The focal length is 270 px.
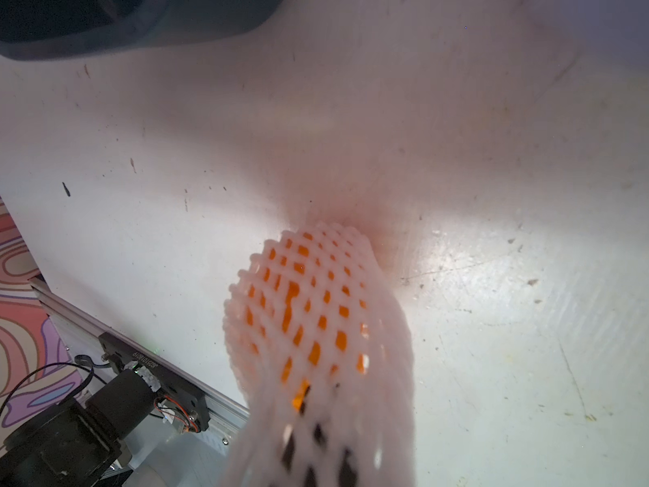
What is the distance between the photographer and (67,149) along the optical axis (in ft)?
0.819

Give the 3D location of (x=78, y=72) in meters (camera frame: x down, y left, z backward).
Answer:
(-0.118, 0.182, -0.202)

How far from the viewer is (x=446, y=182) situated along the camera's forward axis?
119mm

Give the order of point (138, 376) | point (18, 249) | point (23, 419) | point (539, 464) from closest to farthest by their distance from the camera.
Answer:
1. point (539, 464)
2. point (138, 376)
3. point (18, 249)
4. point (23, 419)

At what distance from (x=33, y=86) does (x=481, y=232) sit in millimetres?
362

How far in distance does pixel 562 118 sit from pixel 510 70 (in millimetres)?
24

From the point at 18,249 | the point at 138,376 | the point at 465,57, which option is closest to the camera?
the point at 465,57

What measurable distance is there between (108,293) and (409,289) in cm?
36.9

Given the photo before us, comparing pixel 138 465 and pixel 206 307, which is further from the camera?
pixel 138 465

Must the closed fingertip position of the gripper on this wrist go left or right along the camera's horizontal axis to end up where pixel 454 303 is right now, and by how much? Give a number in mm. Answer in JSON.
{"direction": "right", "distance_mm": 66}

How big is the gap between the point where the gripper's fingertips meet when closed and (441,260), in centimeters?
8.1

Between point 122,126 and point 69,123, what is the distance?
2.91 inches

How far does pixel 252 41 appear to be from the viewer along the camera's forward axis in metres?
0.133

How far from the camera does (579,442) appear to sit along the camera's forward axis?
0.457ft

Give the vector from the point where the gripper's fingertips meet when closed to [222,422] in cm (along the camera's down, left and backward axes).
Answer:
(15.4, 12.6, -24.0)

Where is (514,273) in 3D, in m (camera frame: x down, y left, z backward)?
(0.013, -0.086, -0.121)

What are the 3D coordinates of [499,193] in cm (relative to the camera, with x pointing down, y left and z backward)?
(-1.9, -7.2, -11.2)

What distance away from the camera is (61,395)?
22.06 inches

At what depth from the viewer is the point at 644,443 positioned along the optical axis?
125 millimetres

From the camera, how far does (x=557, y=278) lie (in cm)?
11.5

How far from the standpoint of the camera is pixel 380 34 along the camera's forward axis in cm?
10.9

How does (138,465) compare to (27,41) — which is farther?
(138,465)

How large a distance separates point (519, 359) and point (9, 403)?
78.0cm

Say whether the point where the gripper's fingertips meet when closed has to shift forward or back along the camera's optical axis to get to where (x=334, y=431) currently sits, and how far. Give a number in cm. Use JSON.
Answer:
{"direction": "back", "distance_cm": 2.2}

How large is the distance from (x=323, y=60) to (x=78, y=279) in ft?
1.409

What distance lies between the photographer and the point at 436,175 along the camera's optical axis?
120mm

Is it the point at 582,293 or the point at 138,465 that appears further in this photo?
the point at 138,465
